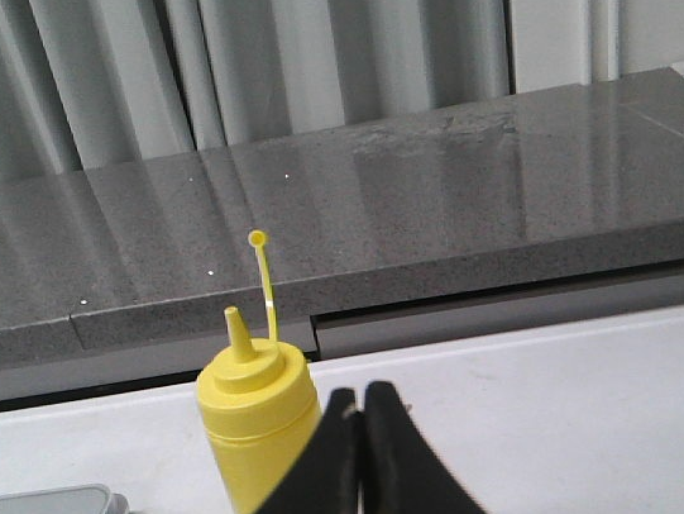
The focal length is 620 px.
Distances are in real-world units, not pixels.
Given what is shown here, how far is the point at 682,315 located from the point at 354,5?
0.770 meters

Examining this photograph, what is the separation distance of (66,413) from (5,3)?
769mm

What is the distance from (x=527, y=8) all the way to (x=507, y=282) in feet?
2.110

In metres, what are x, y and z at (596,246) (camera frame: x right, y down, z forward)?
(0.229, -0.010, 0.557)

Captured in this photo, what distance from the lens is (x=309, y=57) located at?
1.115m

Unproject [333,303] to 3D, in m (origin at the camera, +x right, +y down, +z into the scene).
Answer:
(-0.008, 0.044, 0.590)

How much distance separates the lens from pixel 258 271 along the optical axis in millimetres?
620

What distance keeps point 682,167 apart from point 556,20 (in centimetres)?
47.4

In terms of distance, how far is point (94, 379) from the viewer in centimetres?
65.2

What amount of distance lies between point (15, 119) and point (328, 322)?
0.858 meters

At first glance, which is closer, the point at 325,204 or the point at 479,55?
the point at 325,204

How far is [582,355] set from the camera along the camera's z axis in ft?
1.807

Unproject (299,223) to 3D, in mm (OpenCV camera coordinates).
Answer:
(-49, -39, 718)

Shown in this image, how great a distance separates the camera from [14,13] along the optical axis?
107.3 cm

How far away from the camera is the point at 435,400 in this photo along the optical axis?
536 mm

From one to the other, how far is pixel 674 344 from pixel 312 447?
0.540 metres

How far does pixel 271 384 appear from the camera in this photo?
32.5cm

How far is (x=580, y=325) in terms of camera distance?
590 mm

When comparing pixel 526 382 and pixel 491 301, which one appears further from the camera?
pixel 491 301

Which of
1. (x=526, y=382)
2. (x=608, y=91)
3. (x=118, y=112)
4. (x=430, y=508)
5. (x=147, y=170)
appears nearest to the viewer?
(x=430, y=508)

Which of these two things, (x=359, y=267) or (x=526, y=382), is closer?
(x=526, y=382)

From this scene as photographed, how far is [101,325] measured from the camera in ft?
1.994

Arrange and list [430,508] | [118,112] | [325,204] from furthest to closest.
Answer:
[118,112] → [325,204] → [430,508]
